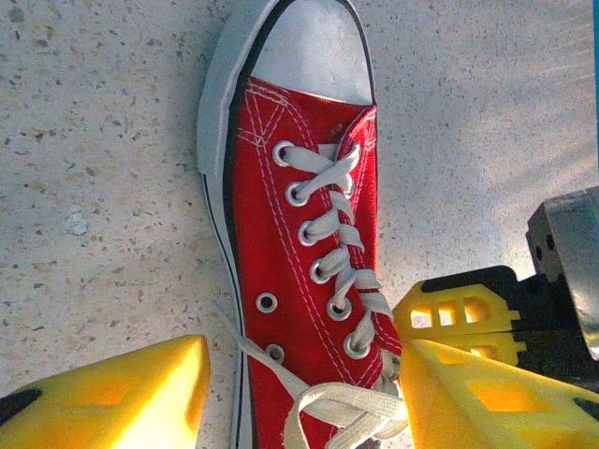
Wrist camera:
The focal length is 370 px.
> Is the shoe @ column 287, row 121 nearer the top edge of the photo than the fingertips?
yes
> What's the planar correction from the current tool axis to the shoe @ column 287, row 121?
left: 7mm and up: 45mm
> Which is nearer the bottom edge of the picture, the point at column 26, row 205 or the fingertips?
the fingertips
